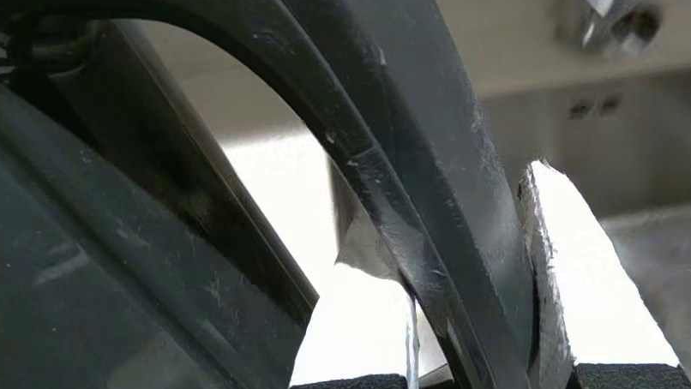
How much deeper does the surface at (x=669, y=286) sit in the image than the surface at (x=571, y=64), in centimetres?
8.9

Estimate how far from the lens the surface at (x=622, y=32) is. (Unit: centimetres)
45.2

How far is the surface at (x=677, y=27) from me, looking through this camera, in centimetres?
49.7

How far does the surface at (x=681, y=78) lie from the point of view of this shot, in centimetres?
48.5

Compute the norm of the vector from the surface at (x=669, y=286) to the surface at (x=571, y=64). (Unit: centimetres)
28.4

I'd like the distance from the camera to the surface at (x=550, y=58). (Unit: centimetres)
48.7

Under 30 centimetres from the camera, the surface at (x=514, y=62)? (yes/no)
No

